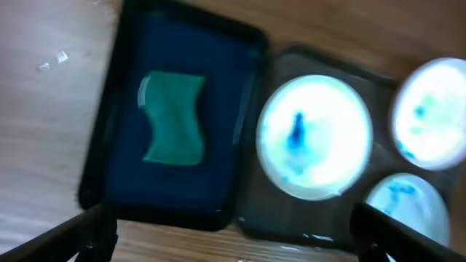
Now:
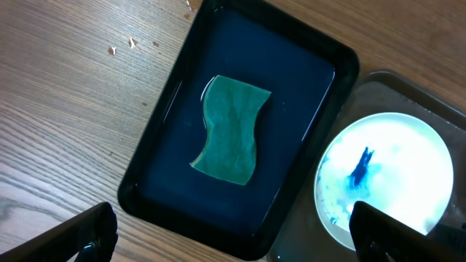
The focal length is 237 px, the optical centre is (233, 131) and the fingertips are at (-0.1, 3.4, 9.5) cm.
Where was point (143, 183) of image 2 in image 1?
[103, 187]
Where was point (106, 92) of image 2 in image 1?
[45, 108]
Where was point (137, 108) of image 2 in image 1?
[81, 118]
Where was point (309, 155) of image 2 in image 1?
[250, 126]
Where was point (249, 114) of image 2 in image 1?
[187, 101]
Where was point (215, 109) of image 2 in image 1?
[154, 103]
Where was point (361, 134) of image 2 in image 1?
[289, 99]
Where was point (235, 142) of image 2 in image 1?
[180, 129]
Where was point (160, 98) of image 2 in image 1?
[101, 104]
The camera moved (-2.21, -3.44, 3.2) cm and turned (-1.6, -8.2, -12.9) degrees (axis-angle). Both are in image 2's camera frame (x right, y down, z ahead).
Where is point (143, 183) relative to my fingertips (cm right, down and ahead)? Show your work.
Match in image 1: (103, 187)
Lens distortion: small
With the camera's turn undone = (103, 187) rotated by (1.6, 8.2, 12.9) degrees = (137, 152)
Shift in y = 152 - 183 = -31 px
Pixels from centre = 152 - 131 = 21 px
Depth = (focal length × move down - pixels from centre × move ahead) / shift = (237 × (-3.44) - 21 × 3.2) / (-31) = (-815.28 - 67.2) / (-31) = -882.48 / (-31) = 28.5 cm
Right of the camera = (x - centre x) × depth / focal length = (143 - 233) × 28.5 / 237 = -10.8 cm
Down from the camera = (y - centre y) × depth / focal length = (183 - 131) × 28.5 / 237 = 6.3 cm
From the fingertips = (right, down, depth) - fingertips = (-10.8, 6.3, 28.5) - (-0.1, 3.4, 9.5) = (-10.7, 2.9, 19.0) cm
Between the fingers? no
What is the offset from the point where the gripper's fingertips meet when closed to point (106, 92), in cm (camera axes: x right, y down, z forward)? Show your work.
Match in image 1: (45, 108)
Lens distortion: small
With the camera's turn undone = (45, 108) rotated by (1.6, 8.2, 12.9) degrees = (103, 69)
Shift in y = 69 - 92 = -23 px
Pixels from centre = 69 - 131 = -62 px
Depth = (focal length × move down - pixels from centre × move ahead) / shift = (237 × (-3.44) - (-62) × 3.2) / (-23) = (-815.28 - (-198.4)) / (-23) = -616.88 / (-23) = 26.8 cm
Right of the camera ≈ -14.5 cm
Down from the camera ≈ -4.5 cm
From the fingertips = (right, down, depth) - fingertips = (-14.5, -4.5, 26.8) - (-0.1, 3.4, 9.5) = (-14.4, -7.9, 17.3) cm
Between the fingers? no
